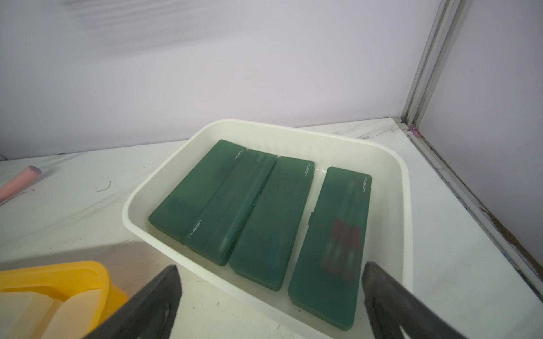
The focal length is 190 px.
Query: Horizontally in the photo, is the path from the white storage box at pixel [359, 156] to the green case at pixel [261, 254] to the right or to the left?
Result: Left.
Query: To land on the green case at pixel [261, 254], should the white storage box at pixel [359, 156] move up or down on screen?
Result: Down.
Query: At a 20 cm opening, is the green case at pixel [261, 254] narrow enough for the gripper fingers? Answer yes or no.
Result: Yes.
